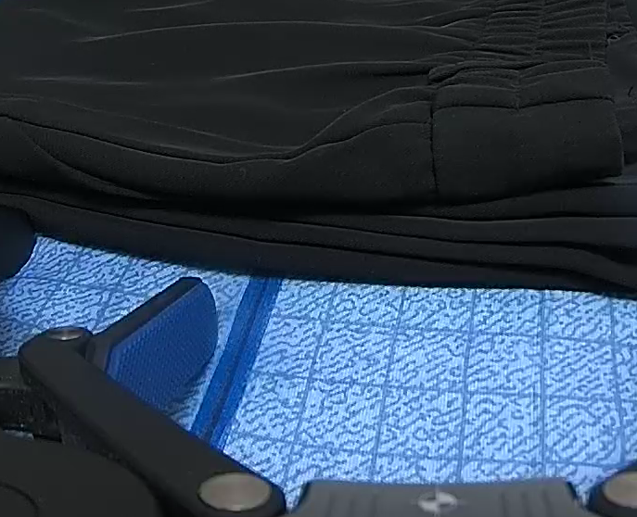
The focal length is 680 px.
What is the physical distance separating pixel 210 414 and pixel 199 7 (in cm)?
19.4

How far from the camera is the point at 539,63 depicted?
17.8cm

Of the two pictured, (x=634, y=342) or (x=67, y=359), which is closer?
(x=67, y=359)

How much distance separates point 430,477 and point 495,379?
2.7cm

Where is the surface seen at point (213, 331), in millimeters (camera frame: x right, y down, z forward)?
(-22, 16, 144)

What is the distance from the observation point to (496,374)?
136 mm

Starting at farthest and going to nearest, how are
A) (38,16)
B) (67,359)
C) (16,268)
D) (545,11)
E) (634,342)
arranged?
1. (38,16)
2. (545,11)
3. (16,268)
4. (634,342)
5. (67,359)

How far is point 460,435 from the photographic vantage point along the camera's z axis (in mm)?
126

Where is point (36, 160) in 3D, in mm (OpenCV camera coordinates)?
(-74, -22, 169)

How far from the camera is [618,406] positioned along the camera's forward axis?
0.412 feet

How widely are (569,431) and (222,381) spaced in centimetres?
6.9

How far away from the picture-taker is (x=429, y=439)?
126 millimetres

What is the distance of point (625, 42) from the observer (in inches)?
7.77

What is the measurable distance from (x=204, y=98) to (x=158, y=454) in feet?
0.455

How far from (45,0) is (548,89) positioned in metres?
0.243

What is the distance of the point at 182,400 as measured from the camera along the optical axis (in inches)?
5.28

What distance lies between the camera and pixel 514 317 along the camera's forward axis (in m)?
0.146

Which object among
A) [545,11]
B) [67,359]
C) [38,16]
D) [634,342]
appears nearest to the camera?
[67,359]

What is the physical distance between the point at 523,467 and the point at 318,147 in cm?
8.4

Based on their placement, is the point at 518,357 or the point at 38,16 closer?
the point at 518,357

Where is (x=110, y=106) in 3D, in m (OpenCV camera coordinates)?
(-0.061, -0.041, 0.189)

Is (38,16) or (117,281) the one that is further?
(38,16)

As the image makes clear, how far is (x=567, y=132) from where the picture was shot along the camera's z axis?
14.3cm
